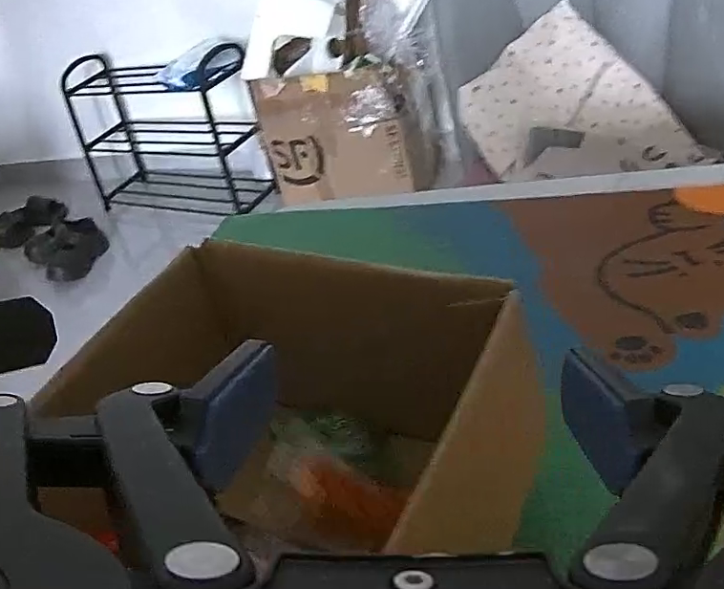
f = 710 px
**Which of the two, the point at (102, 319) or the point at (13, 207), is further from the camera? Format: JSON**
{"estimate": "point at (13, 207)"}

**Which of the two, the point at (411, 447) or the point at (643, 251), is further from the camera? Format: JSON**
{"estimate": "point at (643, 251)"}

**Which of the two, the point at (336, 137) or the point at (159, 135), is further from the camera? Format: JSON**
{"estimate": "point at (159, 135)"}

